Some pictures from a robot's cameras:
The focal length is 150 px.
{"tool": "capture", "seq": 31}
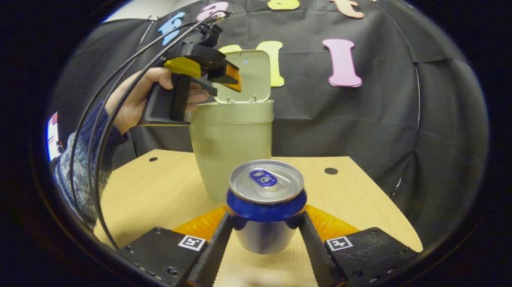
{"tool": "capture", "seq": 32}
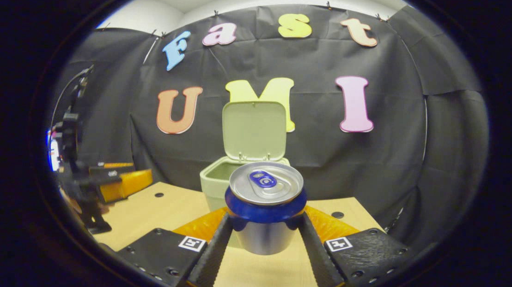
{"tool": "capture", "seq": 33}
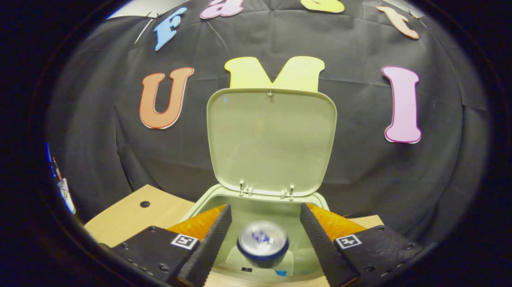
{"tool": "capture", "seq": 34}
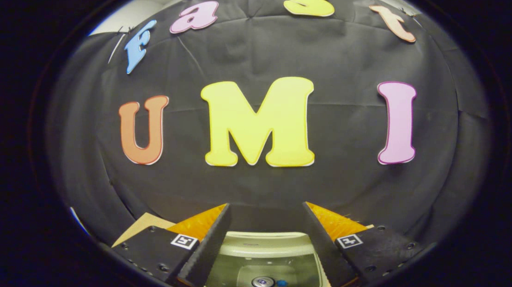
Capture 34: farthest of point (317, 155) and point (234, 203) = point (234, 203)
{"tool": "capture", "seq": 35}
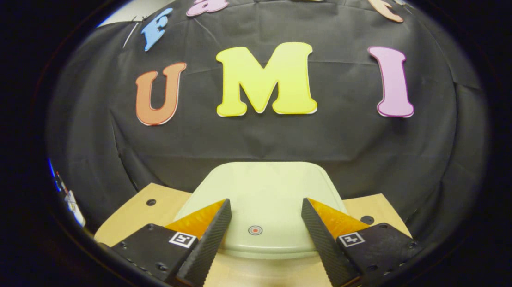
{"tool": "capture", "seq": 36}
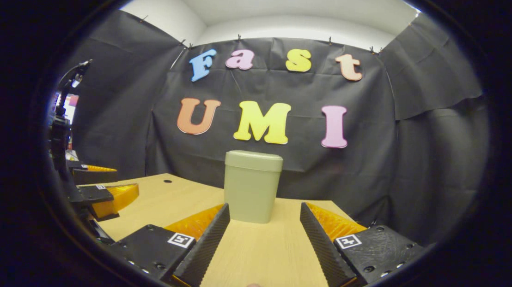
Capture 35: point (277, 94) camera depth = 44.1cm
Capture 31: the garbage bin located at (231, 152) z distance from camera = 31.6cm
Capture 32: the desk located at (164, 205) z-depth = 53.2cm
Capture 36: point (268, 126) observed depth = 91.0cm
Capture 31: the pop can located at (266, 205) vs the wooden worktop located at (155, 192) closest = the pop can
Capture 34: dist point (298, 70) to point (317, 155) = 28.7cm
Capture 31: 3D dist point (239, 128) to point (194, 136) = 11.2cm
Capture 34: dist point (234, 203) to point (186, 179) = 19.5cm
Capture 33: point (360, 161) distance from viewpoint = 37.7cm
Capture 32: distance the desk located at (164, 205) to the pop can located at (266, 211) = 68.8cm
